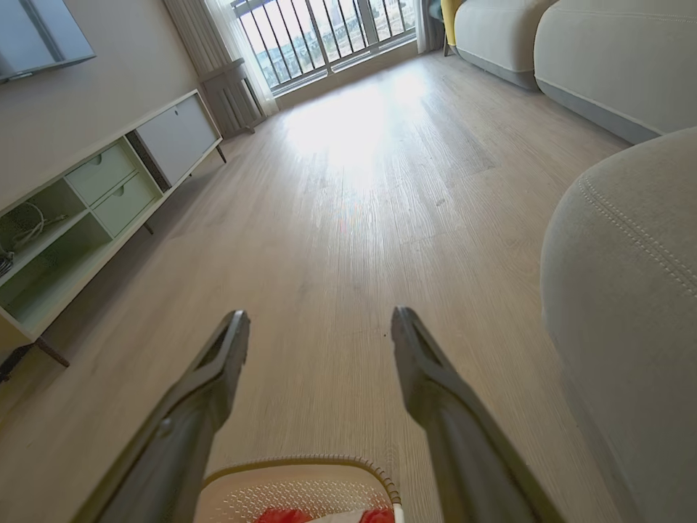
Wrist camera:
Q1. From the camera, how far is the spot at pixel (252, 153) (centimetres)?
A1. 248.8 centimetres

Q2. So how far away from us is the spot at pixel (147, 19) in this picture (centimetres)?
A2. 259.0 centimetres

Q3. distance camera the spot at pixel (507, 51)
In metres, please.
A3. 1.540 metres

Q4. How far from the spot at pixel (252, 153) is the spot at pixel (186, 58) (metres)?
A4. 1.376 metres

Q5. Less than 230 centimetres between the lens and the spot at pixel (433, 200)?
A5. yes

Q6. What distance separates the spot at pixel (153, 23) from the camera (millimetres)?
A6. 2650 millimetres

